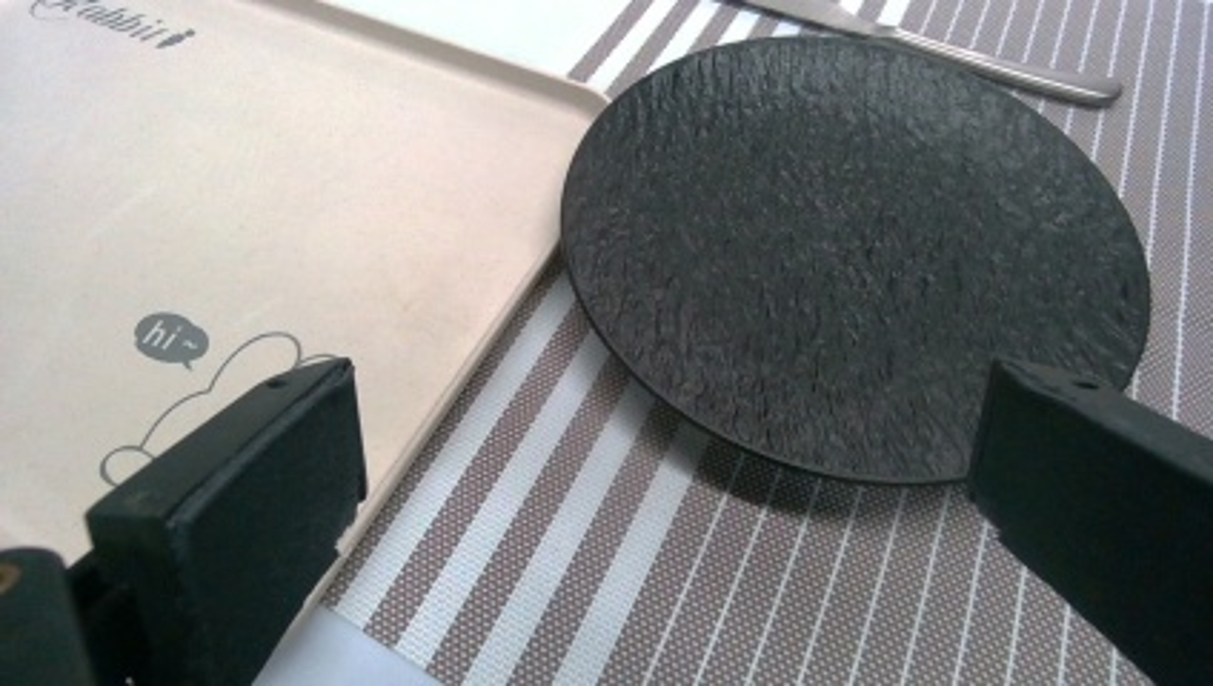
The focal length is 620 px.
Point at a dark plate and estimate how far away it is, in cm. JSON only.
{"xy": [845, 230], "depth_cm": 24.2}
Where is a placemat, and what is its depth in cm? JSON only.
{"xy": [590, 550], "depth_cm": 19.2}
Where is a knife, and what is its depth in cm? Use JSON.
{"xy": [1094, 92], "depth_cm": 28.9}
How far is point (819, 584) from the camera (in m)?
0.18
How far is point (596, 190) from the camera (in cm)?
23.9
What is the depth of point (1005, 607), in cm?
18.2
